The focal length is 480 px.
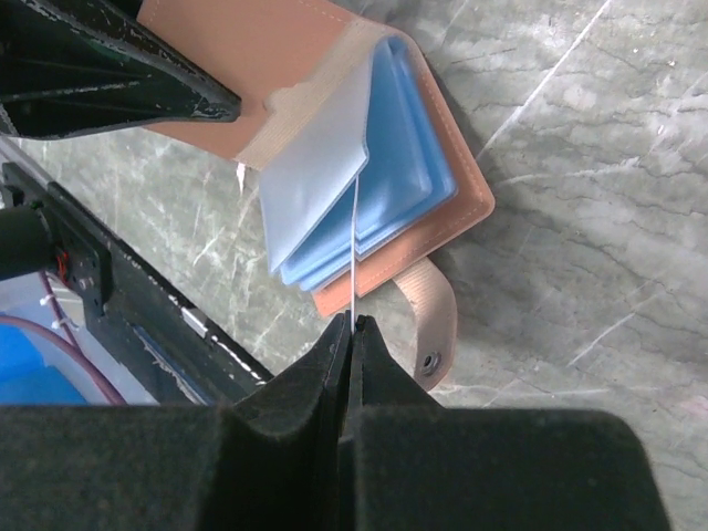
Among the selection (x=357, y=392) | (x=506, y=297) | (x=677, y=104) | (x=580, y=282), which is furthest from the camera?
(x=506, y=297)

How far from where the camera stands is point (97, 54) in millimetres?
160

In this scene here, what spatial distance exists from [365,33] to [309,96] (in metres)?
0.034

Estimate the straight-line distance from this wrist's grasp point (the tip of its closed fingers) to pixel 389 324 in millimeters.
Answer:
80

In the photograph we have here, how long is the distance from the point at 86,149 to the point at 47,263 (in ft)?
0.429

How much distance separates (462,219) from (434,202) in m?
0.015

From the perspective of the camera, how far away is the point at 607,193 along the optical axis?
150 mm

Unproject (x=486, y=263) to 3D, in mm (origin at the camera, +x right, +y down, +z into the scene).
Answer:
(52, -1, 185)

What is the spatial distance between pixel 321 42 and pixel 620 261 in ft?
0.426

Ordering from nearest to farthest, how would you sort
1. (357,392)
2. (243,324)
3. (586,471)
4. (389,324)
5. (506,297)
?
(586,471) → (357,392) → (506,297) → (389,324) → (243,324)

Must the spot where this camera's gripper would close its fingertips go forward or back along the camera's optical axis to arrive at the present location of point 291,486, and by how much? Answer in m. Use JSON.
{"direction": "back", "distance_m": 0.098}

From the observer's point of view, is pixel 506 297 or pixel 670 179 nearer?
pixel 670 179

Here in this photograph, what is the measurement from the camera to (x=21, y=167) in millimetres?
489

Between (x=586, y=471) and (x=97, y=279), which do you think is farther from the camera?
(x=97, y=279)

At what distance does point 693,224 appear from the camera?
137 mm

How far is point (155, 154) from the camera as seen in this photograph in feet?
1.056

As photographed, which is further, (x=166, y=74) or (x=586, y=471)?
(x=166, y=74)

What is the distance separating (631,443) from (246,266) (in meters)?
0.272

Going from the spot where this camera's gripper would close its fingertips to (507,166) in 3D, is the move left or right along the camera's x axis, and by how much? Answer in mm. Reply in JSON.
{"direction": "right", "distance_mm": 54}

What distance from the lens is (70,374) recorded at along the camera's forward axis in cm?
57.0

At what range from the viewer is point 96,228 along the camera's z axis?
41.2 cm

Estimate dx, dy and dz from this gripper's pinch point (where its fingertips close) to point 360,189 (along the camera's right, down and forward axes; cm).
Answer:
(0.2, -4.6, 2.6)

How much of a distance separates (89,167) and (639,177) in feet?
1.296

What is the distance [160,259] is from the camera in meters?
0.356

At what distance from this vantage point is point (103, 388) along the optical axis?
0.479 metres

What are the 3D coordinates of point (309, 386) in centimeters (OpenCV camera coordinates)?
(-0.8, 2.2, 8.8)

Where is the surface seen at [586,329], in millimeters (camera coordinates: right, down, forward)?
(83, 23, 166)
